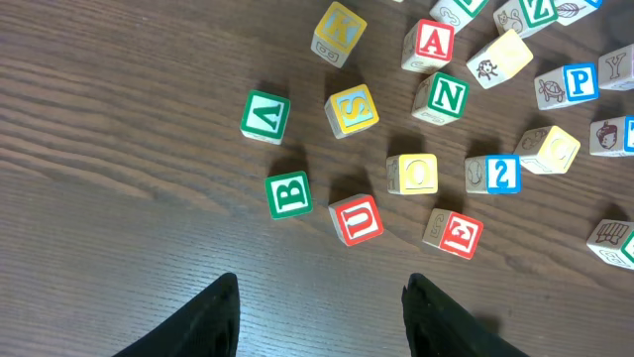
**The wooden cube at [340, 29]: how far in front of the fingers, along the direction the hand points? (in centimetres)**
18.8

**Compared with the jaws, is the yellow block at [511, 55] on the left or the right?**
right

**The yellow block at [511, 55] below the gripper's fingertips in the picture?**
no

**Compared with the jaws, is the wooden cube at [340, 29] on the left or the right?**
right

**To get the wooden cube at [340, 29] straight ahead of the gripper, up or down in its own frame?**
up

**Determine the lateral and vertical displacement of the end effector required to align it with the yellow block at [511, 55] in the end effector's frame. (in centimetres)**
15.2 right / 4.9 up

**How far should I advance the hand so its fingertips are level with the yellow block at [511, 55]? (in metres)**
0.199

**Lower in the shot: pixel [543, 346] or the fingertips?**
pixel [543, 346]

